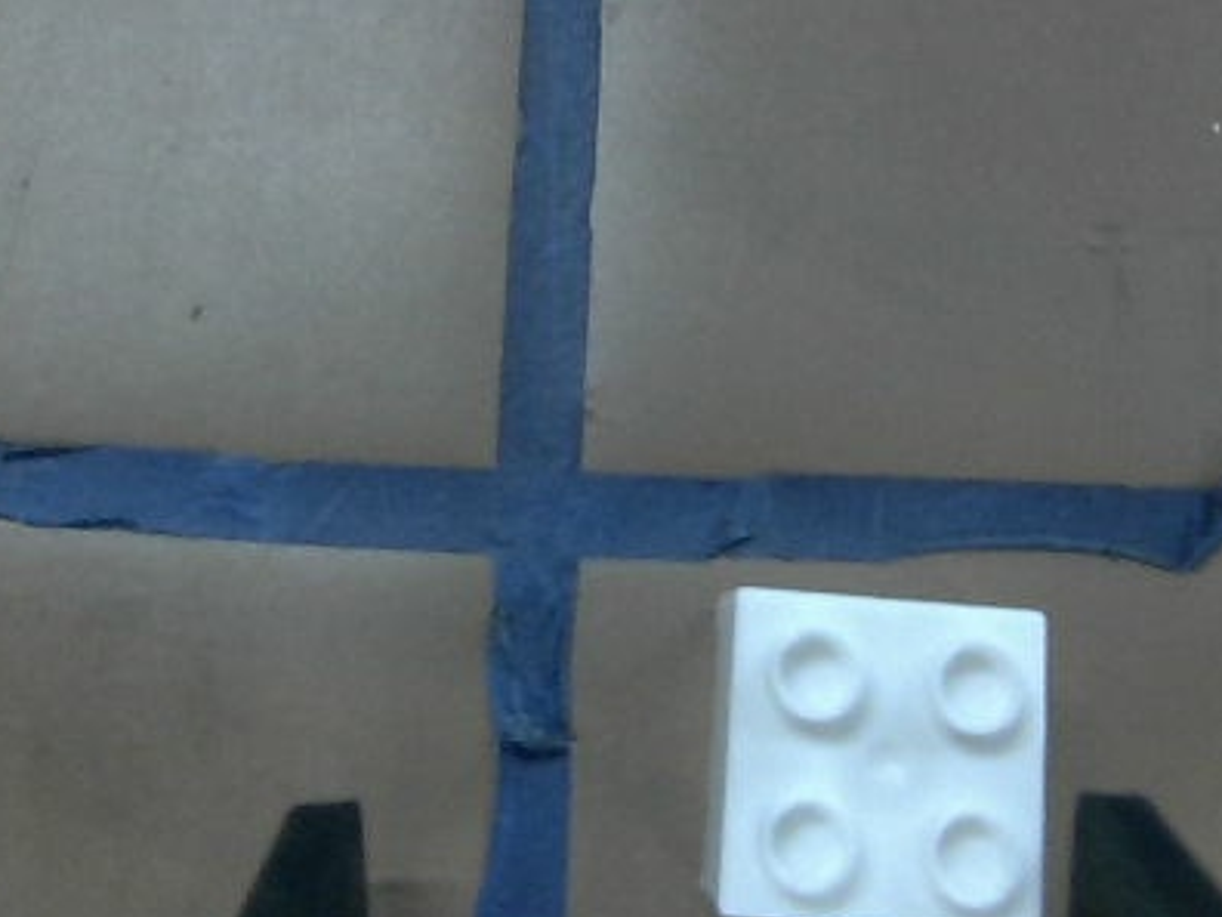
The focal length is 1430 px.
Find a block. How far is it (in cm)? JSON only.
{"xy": [881, 742], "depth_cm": 14.4}
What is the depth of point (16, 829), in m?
0.16
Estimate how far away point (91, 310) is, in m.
0.17
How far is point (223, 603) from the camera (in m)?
0.17
